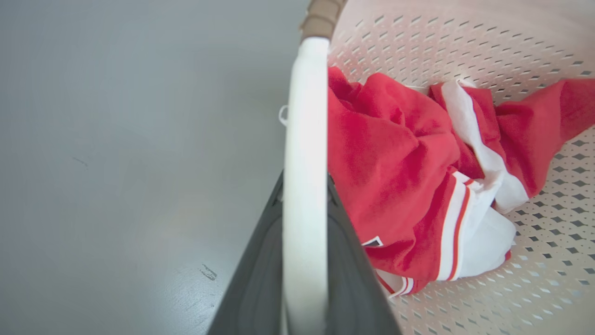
> Estimate, in the real 3D scene, the distance from the spot at pixel (x=110, y=159) to the spot at pixel (x=105, y=280). Use a full sentence.
The straight-line distance between the spot at pixel (x=110, y=159) and the spot at pixel (x=105, y=280) is 100 mm.
> I want to know how far the spot at pixel (x=179, y=38) is from the spot at pixel (x=472, y=202). Use a full sentence.
A straight line from the spot at pixel (x=179, y=38) to the spot at pixel (x=472, y=202) would be 266 mm long.
> The spot at pixel (x=472, y=202) vs the spot at pixel (x=381, y=229), which is nearer the lens? Use a full sentence.
When the spot at pixel (x=472, y=202) and the spot at pixel (x=381, y=229) are compared by distance to the camera, the closer is the spot at pixel (x=381, y=229).
> Could you work out the distance between the spot at pixel (x=381, y=229) and the spot at pixel (x=286, y=73)? Use a full sentence.
Measured in 3D, the distance from the spot at pixel (x=381, y=229) to the spot at pixel (x=286, y=73) is 170 mm.
> Say whether the spot at pixel (x=110, y=159) sits closer to the lens than the spot at pixel (x=286, y=73) does. Answer yes or no.
yes
> Is distance camera to the spot at pixel (x=105, y=280) smaller than 90 mm? Answer yes or no.
no
> Depth reading at the spot at pixel (x=179, y=38)? Use a full sentence.
The spot at pixel (x=179, y=38) sits 198 mm from the camera.
> Report the depth value at the spot at pixel (x=541, y=86). Use a full sentence.
Relative to the camera, the spot at pixel (x=541, y=86) sits at a depth of 175 mm.
